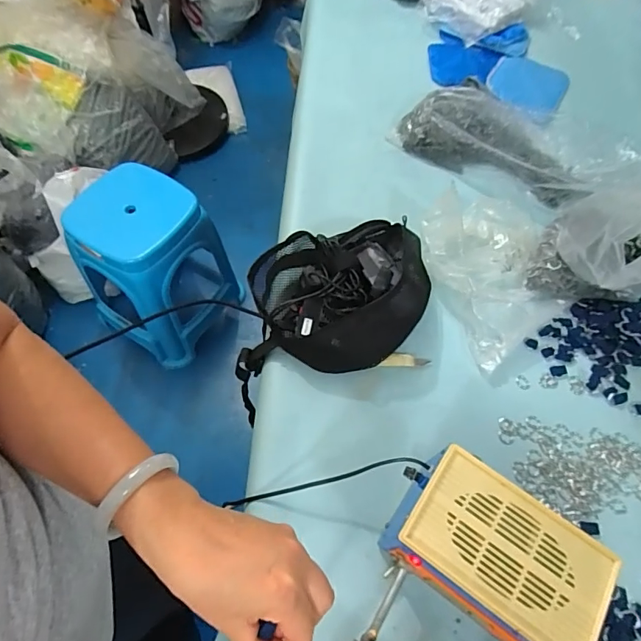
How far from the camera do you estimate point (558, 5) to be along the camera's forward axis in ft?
3.35

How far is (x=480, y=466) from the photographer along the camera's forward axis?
0.45 metres

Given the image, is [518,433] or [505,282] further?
[505,282]

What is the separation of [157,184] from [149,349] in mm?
506

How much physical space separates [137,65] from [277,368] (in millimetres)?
1278

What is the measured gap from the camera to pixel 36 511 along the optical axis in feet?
1.00

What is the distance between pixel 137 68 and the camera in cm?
140.4

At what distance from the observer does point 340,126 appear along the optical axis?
873mm

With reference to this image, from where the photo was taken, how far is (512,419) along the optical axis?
1.953 ft

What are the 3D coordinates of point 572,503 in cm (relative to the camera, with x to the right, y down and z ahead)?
(30.5, 22.0, 54.5)

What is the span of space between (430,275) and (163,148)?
1.27m

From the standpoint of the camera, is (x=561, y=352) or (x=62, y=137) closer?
(x=561, y=352)

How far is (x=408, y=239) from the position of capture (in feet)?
2.08

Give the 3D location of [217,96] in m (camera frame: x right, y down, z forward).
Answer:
(-0.429, -0.934, 1.852)

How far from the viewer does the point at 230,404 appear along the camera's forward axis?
1353 mm

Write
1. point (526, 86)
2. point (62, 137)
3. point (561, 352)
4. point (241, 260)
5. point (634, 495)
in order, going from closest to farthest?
point (634, 495) → point (561, 352) → point (526, 86) → point (62, 137) → point (241, 260)

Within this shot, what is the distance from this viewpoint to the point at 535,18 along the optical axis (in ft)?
3.28

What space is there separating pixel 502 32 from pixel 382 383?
0.84 m

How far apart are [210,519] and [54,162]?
134.9 cm

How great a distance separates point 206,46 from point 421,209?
5.729 ft

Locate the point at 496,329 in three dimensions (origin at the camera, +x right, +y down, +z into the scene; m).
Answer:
(0.241, 0.012, 0.616)

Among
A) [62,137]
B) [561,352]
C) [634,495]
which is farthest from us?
[62,137]

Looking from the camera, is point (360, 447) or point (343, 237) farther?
point (343, 237)
